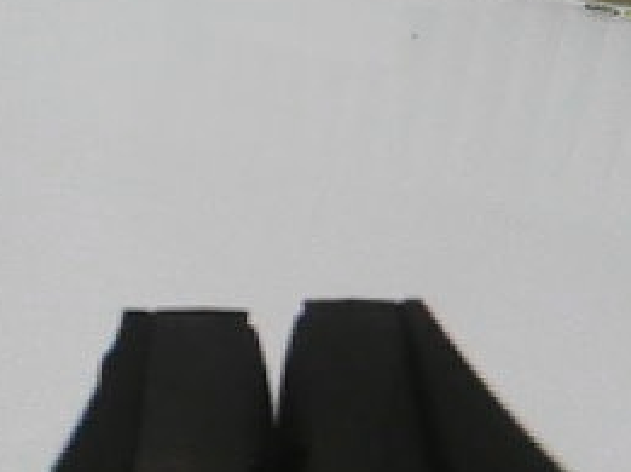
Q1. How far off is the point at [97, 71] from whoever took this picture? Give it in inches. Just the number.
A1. 24.9

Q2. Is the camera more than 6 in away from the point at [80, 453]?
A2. no

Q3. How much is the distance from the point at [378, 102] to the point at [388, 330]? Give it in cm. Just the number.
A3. 55.0

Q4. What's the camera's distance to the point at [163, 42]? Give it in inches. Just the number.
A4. 26.9

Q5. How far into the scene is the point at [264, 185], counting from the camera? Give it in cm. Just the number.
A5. 55.4

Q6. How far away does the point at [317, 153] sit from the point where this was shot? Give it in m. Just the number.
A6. 0.589

